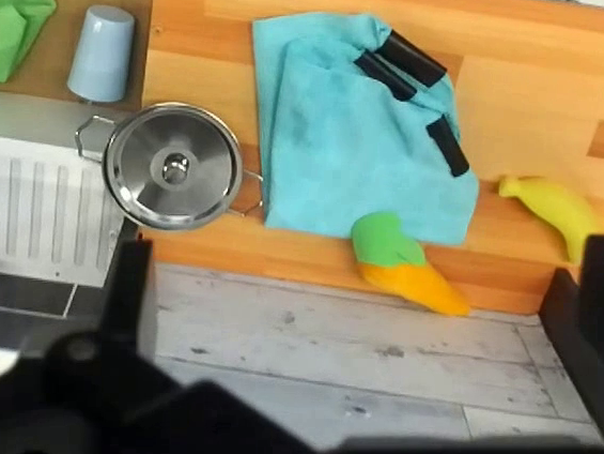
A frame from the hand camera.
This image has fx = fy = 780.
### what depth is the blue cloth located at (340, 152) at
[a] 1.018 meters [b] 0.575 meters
[b]

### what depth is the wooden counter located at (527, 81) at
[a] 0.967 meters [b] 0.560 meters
[b]

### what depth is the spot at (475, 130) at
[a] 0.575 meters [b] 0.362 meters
[a]

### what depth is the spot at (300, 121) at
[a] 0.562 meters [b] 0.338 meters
[a]

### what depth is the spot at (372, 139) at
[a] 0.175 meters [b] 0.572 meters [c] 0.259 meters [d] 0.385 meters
[b]

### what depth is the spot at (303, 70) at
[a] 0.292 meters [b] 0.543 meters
[b]

